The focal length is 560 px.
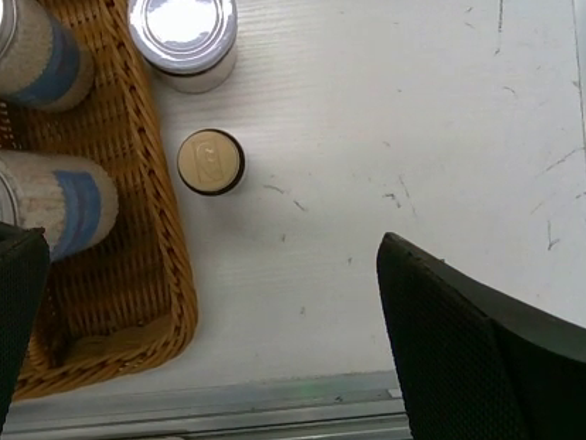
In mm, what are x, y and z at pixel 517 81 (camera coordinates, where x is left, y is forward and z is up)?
(-163, 417, 102)

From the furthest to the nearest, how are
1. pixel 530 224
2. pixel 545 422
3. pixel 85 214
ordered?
pixel 530 224 > pixel 85 214 > pixel 545 422

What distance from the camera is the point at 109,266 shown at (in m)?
0.39

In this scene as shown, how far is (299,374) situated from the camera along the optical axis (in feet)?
1.37

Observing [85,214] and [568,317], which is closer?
[85,214]

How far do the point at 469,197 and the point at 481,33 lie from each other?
120 millimetres

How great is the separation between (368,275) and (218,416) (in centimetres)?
15.3

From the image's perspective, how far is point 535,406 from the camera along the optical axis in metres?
0.08

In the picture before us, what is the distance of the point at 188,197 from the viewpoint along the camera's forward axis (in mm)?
397

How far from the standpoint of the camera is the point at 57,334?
37.4 cm

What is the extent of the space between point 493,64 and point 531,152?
0.07m

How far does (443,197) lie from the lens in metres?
0.42

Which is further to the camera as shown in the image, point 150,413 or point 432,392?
point 150,413

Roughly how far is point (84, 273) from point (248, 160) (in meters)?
0.14

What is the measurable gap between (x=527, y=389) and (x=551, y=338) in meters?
0.01

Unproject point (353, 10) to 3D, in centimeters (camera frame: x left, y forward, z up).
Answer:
(-4.3, 39.8, 15.2)

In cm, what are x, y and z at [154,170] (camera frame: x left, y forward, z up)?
(8.6, 33.5, 3.1)

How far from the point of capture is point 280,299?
41.2 cm

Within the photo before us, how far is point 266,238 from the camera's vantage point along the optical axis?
0.41 m

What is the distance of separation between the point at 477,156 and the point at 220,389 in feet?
0.84

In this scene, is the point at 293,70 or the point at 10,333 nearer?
the point at 10,333

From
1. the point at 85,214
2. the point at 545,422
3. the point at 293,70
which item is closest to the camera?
the point at 545,422

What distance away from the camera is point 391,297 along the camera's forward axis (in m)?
0.14
